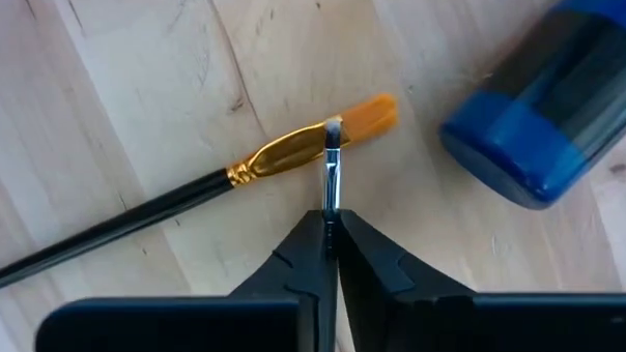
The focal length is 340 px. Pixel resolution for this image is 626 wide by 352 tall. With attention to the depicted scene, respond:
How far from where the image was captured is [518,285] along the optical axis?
110 millimetres

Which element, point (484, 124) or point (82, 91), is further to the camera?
point (82, 91)

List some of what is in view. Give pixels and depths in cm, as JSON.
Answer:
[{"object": "black-handled brush", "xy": [181, 206], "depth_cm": 10.5}, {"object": "fallen blue bottle", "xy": [556, 110], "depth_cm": 7.1}]

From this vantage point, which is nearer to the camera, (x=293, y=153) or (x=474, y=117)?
(x=474, y=117)

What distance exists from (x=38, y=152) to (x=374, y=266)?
0.364 feet

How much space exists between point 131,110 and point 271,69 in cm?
4.6

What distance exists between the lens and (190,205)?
0.10 meters

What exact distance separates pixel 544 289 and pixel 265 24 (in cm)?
12.0

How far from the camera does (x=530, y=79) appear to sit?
75 mm

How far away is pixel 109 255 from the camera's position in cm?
11.2

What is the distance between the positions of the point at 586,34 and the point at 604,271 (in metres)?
0.08

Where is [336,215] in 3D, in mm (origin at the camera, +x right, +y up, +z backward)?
(7, -12, -104)

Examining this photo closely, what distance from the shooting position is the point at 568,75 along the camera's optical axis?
7.1 cm

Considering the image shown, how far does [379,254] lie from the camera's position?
75 millimetres

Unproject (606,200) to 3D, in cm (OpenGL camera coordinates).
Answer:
(8.9, -0.7, -10.4)

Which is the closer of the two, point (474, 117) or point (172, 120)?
point (474, 117)

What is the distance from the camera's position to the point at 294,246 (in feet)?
0.26

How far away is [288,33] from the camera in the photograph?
0.10 meters
